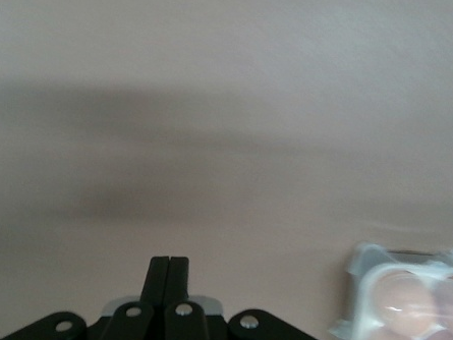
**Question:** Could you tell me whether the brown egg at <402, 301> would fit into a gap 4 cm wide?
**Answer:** no

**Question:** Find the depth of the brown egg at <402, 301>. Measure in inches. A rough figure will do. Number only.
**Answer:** 11

